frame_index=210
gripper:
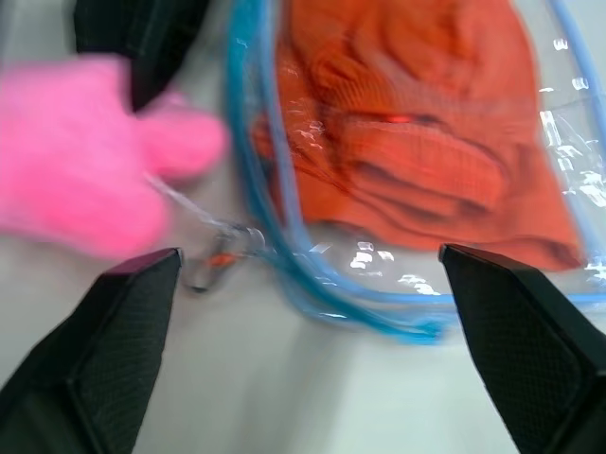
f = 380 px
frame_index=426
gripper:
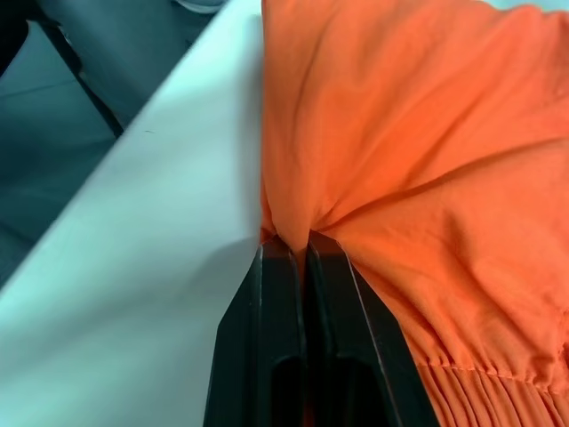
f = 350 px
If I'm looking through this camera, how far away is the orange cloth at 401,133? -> approximately 4.1 in
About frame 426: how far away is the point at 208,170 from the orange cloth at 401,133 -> approximately 2.4 in
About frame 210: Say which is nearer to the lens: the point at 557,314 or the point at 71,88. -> the point at 557,314
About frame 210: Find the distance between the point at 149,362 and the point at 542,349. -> approximately 2.9 in
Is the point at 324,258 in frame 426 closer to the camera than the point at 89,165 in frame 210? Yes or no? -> yes
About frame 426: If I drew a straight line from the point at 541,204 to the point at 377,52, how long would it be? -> approximately 2.8 in
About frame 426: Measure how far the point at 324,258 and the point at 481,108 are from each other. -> approximately 3.1 in
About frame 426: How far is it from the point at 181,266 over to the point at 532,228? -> approximately 4.2 in
